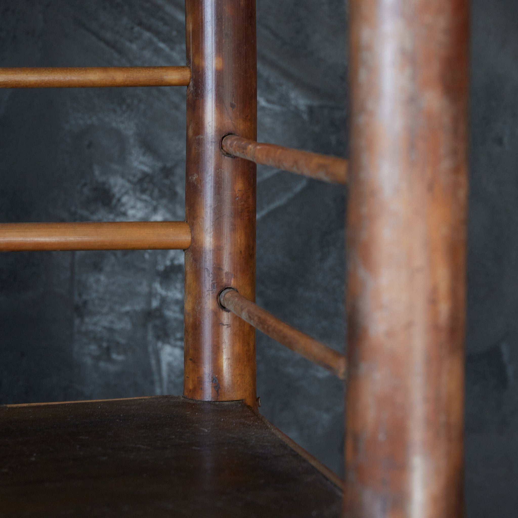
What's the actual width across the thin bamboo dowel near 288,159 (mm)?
11 millimetres
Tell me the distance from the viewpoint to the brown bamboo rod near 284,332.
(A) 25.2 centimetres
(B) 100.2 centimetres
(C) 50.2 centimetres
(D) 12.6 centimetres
(C) 50.2 centimetres
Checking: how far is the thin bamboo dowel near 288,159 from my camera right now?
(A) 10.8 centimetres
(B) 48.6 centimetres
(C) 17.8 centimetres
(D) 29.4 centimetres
(B) 48.6 centimetres
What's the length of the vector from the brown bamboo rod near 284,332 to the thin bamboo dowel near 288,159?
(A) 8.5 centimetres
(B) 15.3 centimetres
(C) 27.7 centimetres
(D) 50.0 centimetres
(A) 8.5 centimetres
